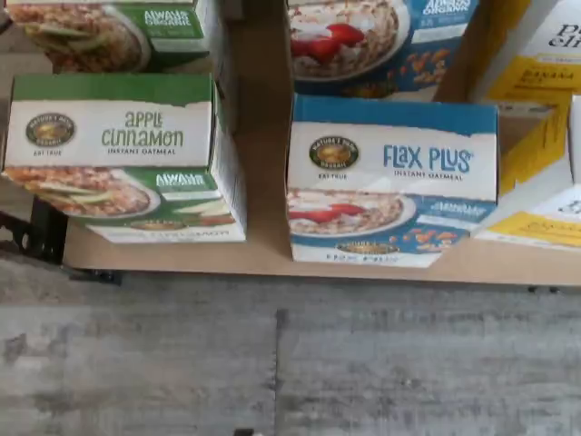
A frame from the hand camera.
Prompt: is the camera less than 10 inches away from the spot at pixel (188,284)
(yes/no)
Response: no

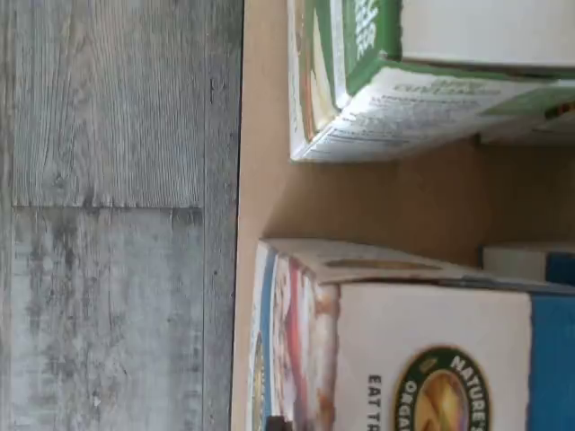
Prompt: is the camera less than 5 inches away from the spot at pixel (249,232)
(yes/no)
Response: no

